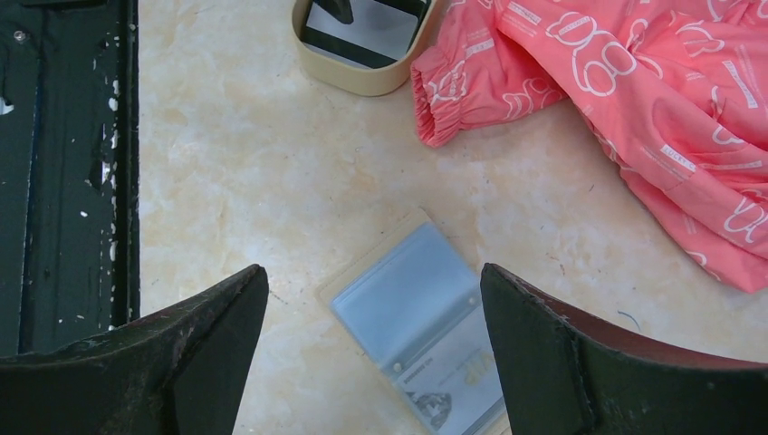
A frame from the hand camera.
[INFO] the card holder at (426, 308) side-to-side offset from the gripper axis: Right 3.4 cm.
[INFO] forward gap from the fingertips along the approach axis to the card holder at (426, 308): 5.4 cm.
